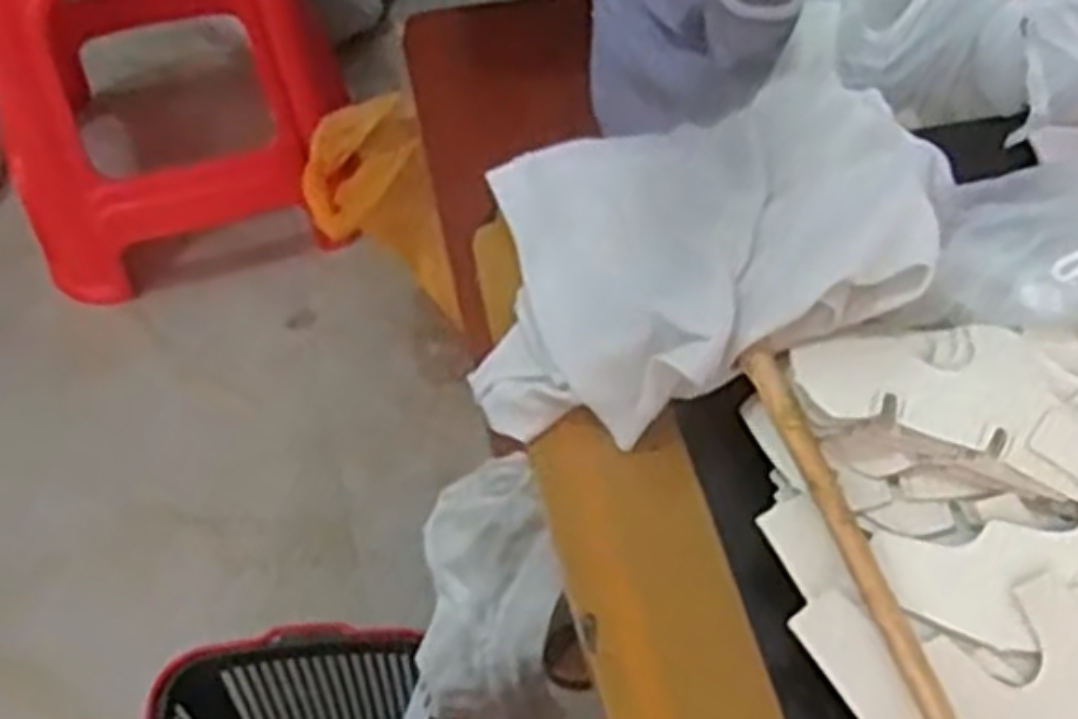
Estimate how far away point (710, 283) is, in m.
0.419
